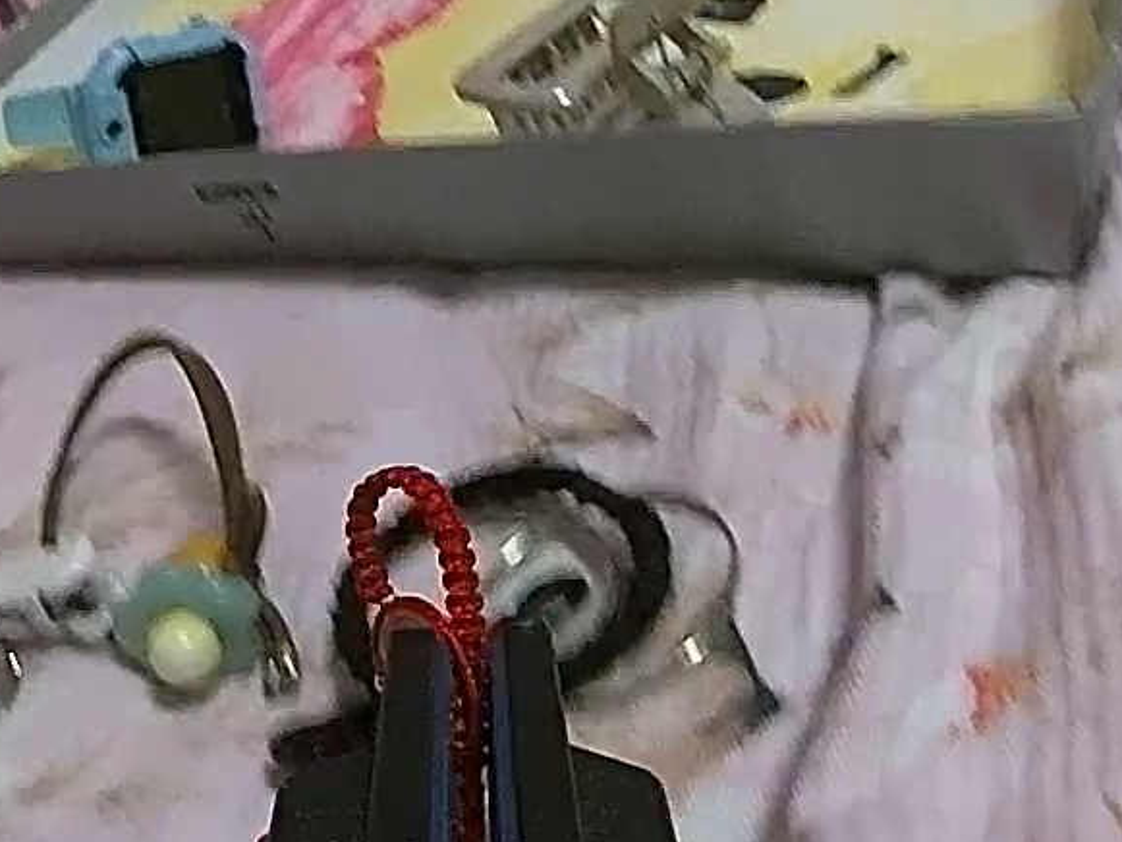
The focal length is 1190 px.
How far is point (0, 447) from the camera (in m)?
0.244
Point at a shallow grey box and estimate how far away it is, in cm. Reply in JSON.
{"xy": [987, 196], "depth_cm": 18.9}
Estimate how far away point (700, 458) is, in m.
0.191
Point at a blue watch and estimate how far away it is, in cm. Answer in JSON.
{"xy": [182, 89], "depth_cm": 29.5}
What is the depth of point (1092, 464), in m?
0.147
